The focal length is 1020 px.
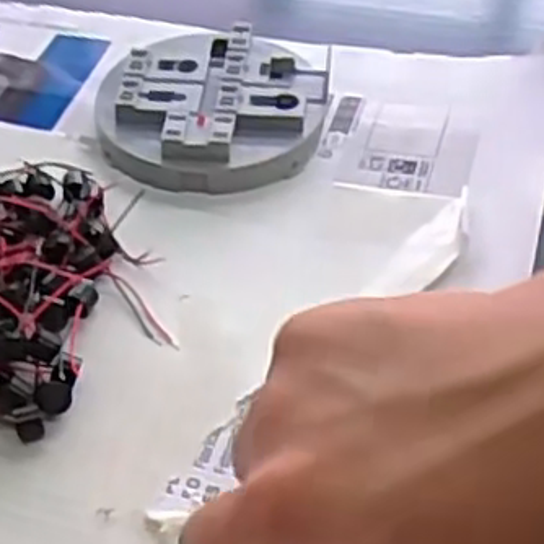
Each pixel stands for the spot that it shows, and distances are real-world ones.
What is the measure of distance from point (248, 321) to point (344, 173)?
97 millimetres

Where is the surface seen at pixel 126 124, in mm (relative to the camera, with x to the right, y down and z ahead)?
(-64, -65, 453)

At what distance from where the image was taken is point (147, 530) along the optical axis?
0.32m

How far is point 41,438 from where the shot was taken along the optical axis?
0.34 meters

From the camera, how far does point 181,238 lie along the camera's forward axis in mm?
418

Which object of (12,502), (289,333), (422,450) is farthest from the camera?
(12,502)

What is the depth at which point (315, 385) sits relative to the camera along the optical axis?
22.8 centimetres

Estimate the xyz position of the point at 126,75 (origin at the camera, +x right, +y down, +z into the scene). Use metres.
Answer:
(-0.066, -0.088, 0.467)

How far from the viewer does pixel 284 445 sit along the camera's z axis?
221 mm

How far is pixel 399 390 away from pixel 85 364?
18.1 centimetres

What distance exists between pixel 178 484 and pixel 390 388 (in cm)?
13.4

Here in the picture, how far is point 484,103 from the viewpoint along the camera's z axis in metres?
0.51

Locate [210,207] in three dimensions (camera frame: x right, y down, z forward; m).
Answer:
(-0.026, -0.027, 0.436)

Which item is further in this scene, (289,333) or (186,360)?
(186,360)

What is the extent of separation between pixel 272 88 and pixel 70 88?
105 mm

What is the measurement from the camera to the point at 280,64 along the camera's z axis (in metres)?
0.48

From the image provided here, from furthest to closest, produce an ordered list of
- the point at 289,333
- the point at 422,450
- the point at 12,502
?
1. the point at 12,502
2. the point at 289,333
3. the point at 422,450

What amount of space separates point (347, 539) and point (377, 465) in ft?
0.06

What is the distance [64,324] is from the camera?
1.263 feet

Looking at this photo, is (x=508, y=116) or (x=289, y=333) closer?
(x=289, y=333)

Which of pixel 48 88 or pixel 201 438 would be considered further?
pixel 48 88

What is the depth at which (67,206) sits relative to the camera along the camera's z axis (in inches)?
16.77

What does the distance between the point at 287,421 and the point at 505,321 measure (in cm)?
5.3
